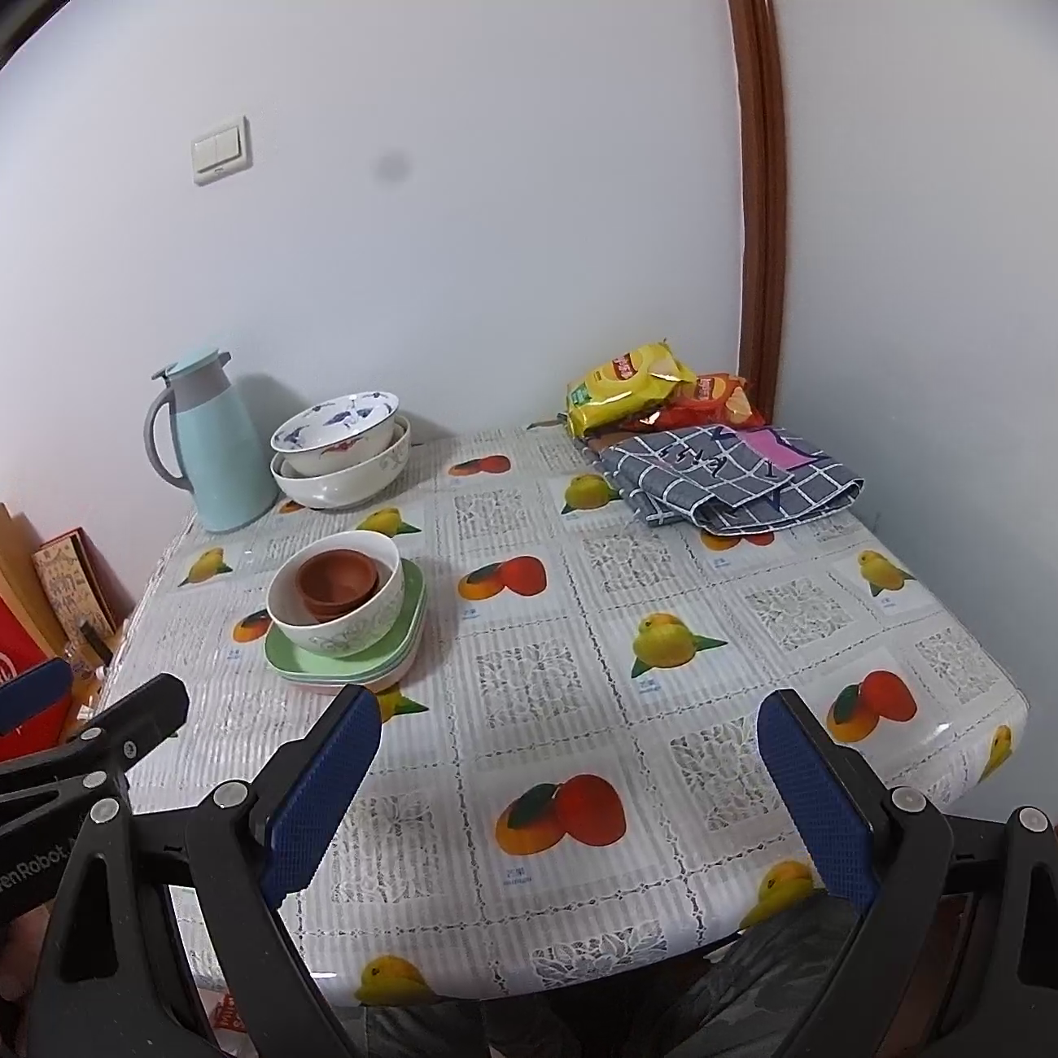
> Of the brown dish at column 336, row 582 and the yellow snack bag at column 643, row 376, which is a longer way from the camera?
the yellow snack bag
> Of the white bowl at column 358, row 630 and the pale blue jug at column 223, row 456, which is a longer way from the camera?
the pale blue jug
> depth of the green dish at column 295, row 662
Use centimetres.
~36.2 cm
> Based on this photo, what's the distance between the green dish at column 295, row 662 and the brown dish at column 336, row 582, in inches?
~3.1 in
